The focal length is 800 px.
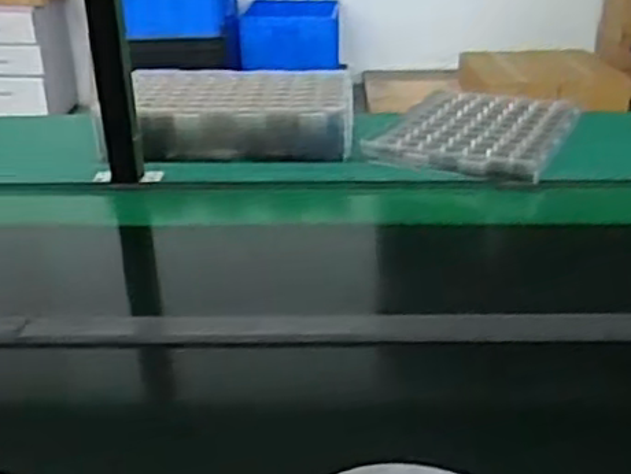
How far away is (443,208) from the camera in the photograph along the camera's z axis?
1.217 meters

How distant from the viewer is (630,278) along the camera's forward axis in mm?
1872

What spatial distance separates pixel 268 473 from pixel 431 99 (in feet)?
2.284

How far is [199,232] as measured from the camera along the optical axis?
127.8cm

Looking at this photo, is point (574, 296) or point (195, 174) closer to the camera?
point (195, 174)

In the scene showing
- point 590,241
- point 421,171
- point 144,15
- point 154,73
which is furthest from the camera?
point 144,15

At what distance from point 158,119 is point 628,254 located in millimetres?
1176

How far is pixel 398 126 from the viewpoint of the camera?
1.300m

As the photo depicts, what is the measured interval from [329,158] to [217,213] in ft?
0.652

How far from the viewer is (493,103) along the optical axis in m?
1.393

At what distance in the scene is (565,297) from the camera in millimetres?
1963

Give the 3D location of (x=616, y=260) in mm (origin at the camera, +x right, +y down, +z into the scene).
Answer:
(712, 56, 1871)

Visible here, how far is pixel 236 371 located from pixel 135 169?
360 mm

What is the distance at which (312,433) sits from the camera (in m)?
1.291

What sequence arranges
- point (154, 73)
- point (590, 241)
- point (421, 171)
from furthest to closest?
point (590, 241)
point (154, 73)
point (421, 171)

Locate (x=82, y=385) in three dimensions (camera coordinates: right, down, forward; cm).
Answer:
(-38.2, 24.5, 132.0)

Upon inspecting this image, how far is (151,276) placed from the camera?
1.281m

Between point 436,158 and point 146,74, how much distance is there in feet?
1.724

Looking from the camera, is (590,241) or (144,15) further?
(144,15)

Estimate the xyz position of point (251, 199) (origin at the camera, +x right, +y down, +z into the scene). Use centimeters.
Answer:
(-9.9, -5.9, 126.7)

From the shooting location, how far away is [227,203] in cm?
126.6

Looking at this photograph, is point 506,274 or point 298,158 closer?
point 298,158

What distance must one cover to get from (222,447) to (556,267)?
3.429 feet
